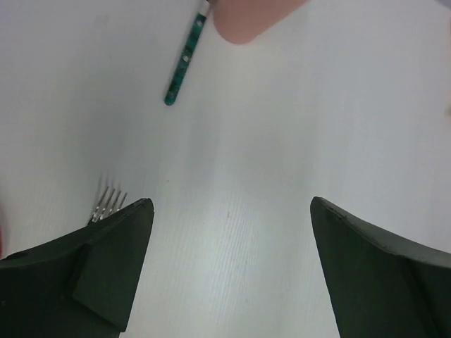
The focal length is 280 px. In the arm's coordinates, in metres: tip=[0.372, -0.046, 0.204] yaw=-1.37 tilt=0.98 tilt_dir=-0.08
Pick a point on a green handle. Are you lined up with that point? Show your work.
Green handle: pixel (182, 67)
Going straight down, the gripper lands at: (174, 194)
Gap right in the image ≈ 0.005 m
Gap up in the image ≈ 0.146 m
Image right, in the arm's axes = (cos(yaw), sin(yaw)) = (cos(-1.37), sin(-1.37)) = (0.199, -0.980)
Image up, in the arm's axes = (-sin(yaw), cos(yaw)) = (0.980, 0.199)
Move = gap right × image right + gap up × image up = 0.005 × (0.199, -0.980) + 0.146 × (0.980, 0.199) = (0.144, 0.024) m
Goal = tip + move = (0.372, -0.046) + (0.144, 0.024) = (0.516, -0.022) m
Distance to move = √(0.144² + 0.024²) = 0.146 m
Lined up (within 0.02 m)? 0.146 ≥ 0.02, so no
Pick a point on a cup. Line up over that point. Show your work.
Cup: pixel (246, 17)
Going straight down, the gripper lands at: (174, 194)
Gap right in the image ≈ 0.061 m
Gap up in the image ≈ 0.185 m
Image right, in the arm's axes = (cos(yaw), sin(yaw)) = (cos(-1.37), sin(-1.37)) = (0.199, -0.980)
Image up, in the arm's axes = (-sin(yaw), cos(yaw)) = (0.980, 0.199)
Move = gap right × image right + gap up × image up = 0.061 × (0.199, -0.980) + 0.185 × (0.980, 0.199) = (0.193, -0.023) m
Goal = tip + move = (0.372, -0.046) + (0.193, -0.023) = (0.565, -0.069) m
Distance to move = √(0.193² + (-0.023)²) = 0.194 m
Already lined up (within 0.02 m)? 0.194 ≥ 0.02, so no
